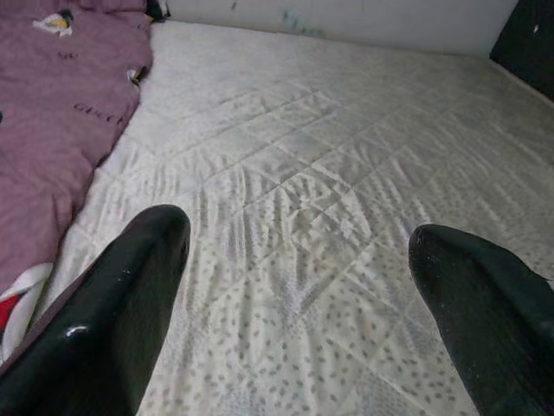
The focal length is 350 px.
Input: Work out how far point (443, 290) is from the camera's viewpoint.
Options: 14.4 centimetres | 8.5 centimetres | 5.0 centimetres
Output: 8.5 centimetres
Input: Compare the depth of point (290, 382) and point (163, 226). Which is farther?
Options: point (290, 382) | point (163, 226)
Output: point (290, 382)
Input: How far apart, point to point, are point (125, 22) and point (218, 336)?
Options: 59.0 centimetres | 97.3 centimetres
Output: 97.3 centimetres
Input: Give the depth of point (348, 361) relative to the camera.
Options: 4.1 centimetres | 41.0 centimetres | 19.1 centimetres | 8.9 centimetres
Output: 41.0 centimetres
Input: How far does point (348, 361) sit from point (443, 290)?
Options: 36.6 centimetres | 18.8 centimetres
Output: 36.6 centimetres
Input: Of point (125, 22) and point (218, 336), which has the smaller depth?
Options: point (125, 22) | point (218, 336)
Output: point (218, 336)
